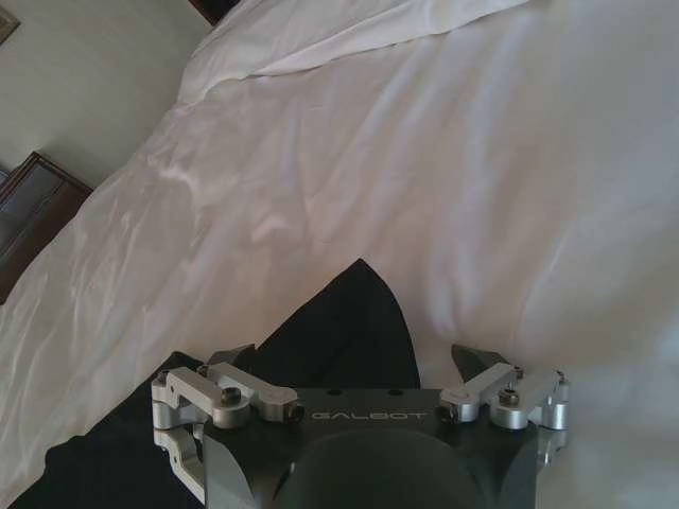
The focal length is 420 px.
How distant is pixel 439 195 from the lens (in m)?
0.254

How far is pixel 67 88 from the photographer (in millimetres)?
2854

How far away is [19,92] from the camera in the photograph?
273.1 cm

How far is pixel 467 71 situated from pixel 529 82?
0.062 metres

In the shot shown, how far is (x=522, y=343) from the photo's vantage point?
17.2 centimetres

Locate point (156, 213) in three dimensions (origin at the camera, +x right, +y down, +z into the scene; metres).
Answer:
(-0.282, -0.070, 0.656)

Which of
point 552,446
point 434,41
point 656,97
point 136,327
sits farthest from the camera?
point 136,327

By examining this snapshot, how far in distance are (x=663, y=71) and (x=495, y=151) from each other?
0.264ft

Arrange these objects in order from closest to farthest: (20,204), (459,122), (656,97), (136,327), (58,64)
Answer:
(656,97)
(459,122)
(136,327)
(20,204)
(58,64)

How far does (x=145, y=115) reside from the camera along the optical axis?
313.9 centimetres

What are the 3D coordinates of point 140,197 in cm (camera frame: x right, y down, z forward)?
(-39.6, -12.2, 84.3)

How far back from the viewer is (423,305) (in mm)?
221

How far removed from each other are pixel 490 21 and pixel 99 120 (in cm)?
334.8

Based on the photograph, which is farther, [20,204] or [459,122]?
[20,204]

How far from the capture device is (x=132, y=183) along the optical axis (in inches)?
40.84

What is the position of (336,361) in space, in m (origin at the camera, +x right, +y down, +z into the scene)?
(0.001, 0.059, 0.235)

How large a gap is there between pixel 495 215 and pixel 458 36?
0.197m

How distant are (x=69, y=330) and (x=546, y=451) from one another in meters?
0.660

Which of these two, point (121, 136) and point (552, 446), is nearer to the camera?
point (552, 446)

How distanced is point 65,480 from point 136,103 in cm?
331.7

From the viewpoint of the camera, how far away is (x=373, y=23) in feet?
1.367

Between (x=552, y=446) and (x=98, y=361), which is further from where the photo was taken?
(x=98, y=361)

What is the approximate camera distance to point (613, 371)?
14.3 centimetres
